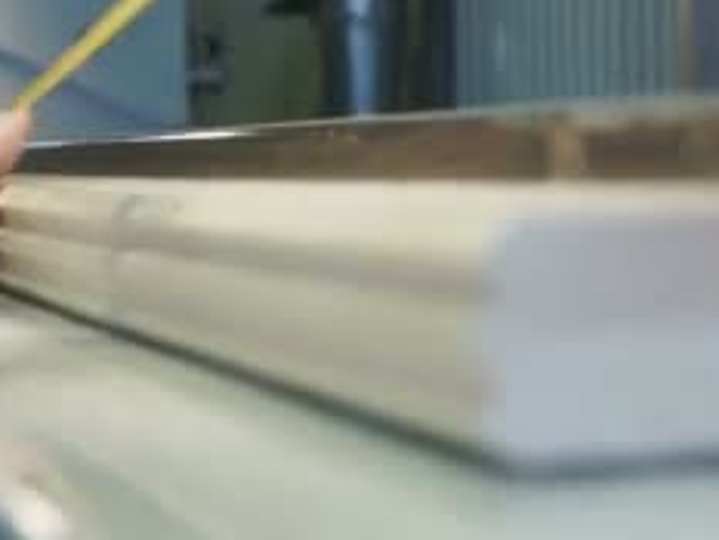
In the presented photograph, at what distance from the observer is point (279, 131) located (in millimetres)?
1208

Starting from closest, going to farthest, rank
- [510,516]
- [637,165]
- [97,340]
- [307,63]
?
[510,516] < [637,165] < [97,340] < [307,63]

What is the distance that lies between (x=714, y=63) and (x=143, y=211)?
1328 mm

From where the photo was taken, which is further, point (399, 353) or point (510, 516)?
point (399, 353)

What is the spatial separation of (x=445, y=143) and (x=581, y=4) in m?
2.50

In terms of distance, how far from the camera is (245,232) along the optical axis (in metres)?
0.79

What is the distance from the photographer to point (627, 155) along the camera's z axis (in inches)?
28.3

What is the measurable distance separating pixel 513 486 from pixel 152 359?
38cm

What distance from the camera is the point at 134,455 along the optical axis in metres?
0.62

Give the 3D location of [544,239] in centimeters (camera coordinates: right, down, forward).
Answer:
(5, -1, 51)

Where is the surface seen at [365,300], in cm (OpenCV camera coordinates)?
(0, 1, 64)

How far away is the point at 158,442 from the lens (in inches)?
25.4

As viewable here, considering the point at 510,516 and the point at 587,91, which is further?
the point at 587,91

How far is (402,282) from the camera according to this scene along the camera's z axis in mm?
605

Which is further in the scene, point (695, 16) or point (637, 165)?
point (695, 16)

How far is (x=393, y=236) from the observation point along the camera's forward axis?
63cm

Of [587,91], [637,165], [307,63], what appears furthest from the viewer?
[307,63]

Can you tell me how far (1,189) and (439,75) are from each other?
100 inches

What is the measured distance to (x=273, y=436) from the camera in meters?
0.64

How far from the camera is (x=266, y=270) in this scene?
763 mm

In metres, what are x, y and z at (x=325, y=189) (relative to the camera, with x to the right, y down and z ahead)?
(-0.01, -0.04, 0.82)

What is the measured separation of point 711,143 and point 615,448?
171 mm

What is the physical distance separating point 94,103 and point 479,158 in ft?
8.43
